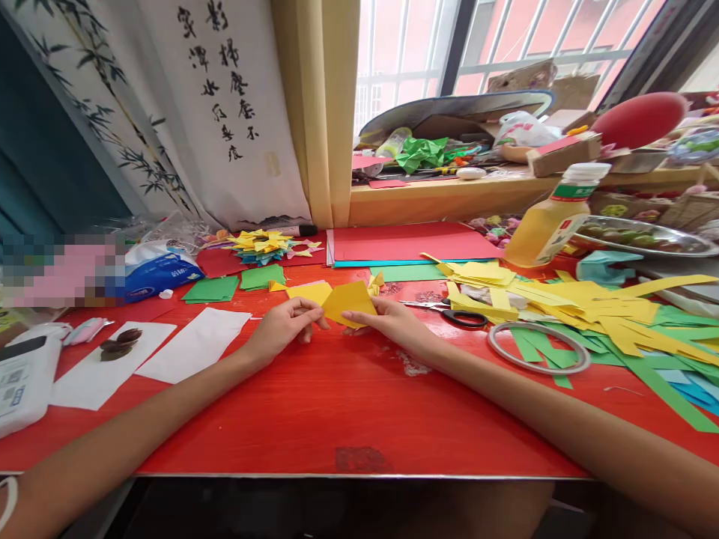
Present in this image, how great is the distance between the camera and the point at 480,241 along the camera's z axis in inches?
21.60

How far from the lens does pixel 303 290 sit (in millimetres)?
393

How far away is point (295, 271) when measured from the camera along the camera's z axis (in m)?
0.454

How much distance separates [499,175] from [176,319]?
0.759 m

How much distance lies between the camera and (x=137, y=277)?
0.341 m

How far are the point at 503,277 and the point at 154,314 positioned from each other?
56.1 cm

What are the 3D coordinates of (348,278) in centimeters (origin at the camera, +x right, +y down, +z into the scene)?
(-2.2, 2.1, 43.8)

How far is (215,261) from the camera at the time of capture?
0.466 meters

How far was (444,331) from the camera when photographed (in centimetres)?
32.9

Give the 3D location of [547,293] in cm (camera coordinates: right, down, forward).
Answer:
(25.7, 4.5, 38.0)

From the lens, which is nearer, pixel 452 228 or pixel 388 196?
pixel 388 196

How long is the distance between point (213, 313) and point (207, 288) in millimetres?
89

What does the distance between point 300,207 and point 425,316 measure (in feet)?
1.337

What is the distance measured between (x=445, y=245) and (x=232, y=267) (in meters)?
0.445

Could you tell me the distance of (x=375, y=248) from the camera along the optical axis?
519mm

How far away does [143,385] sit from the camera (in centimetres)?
23.3

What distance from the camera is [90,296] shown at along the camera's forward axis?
35.1 cm

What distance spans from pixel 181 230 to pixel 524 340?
0.697 meters

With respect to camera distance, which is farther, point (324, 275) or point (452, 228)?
point (452, 228)

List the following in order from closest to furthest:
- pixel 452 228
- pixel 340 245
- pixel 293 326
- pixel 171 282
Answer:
pixel 293 326 → pixel 171 282 → pixel 340 245 → pixel 452 228

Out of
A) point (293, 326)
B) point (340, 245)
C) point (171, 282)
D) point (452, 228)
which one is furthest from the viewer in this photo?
point (452, 228)

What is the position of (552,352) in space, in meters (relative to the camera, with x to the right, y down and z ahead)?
(0.215, 0.126, 0.307)

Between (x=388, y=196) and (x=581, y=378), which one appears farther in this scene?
(x=388, y=196)
